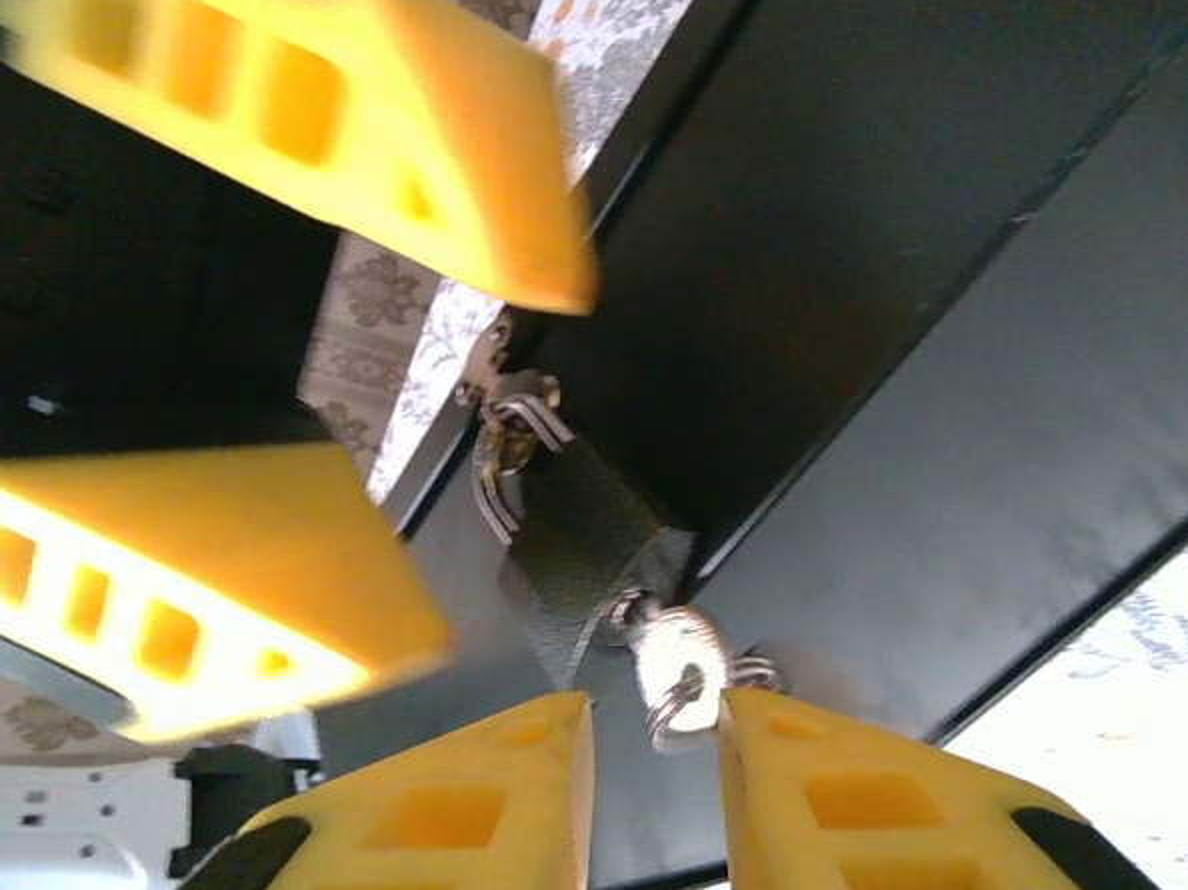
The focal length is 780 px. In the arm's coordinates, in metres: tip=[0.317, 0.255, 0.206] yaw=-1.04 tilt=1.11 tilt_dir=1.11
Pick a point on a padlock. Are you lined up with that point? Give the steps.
Padlock: pixel (577, 539)
Going straight down, the gripper lands at: (1170, 737)
Error right in the image ≈ -0.028 m
Error up in the image ≈ 0.030 m
Image right, in the arm's axes = (cos(yaw), sin(yaw)) = (cos(-1.04), sin(-1.04)) = (0.506, -0.862)
Image up, in the arm's axes = (-sin(yaw), cos(yaw)) = (0.862, 0.506)
Move = error right · image right + error up · image up = -0.028 · (0.506, -0.862) + 0.030 · (0.862, 0.506) = (0.012, 0.039) m
New position = tip + move = (0.317, 0.255) + (0.012, 0.039) = (0.329, 0.294) m
Distance to move = √(0.012² + 0.039²) = 0.041 m
Lined up (within 0.02 m)? 0.041 ≥ 0.02, so no
